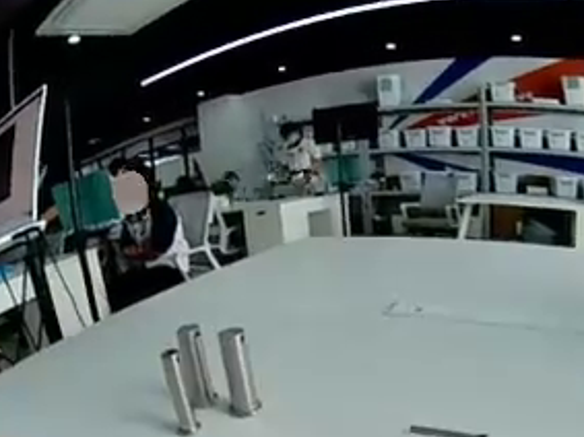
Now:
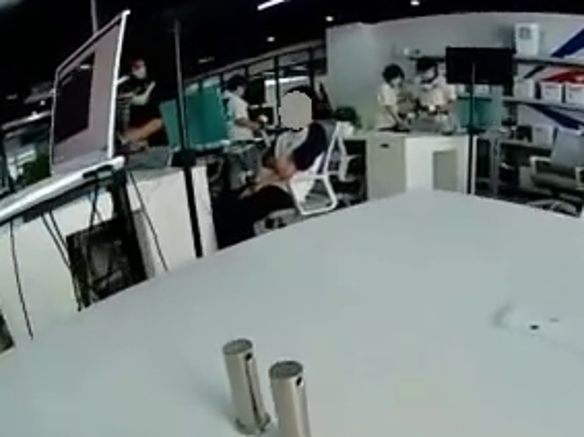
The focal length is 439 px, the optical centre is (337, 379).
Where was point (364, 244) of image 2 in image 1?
[263, 282]
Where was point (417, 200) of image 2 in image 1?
[303, 243]
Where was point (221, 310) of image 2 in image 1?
[151, 341]
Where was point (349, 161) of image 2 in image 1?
[229, 234]
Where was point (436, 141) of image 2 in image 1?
[309, 202]
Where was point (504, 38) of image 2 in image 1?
[367, 92]
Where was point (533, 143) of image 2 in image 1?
[402, 191]
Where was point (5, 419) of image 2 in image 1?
out of view
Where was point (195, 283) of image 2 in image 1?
[120, 328]
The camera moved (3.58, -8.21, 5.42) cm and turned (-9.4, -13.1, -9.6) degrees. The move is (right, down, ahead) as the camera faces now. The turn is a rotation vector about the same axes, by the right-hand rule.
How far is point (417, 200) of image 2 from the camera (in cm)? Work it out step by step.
Match in image 1: (303, 243)
Lens distortion: too large to triangulate
Estimated depth ≈ 89.6 cm
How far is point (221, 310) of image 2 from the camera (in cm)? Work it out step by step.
Match in image 1: (151, 341)
Lens distortion: too large to triangulate
Estimated depth ≈ 46.9 cm
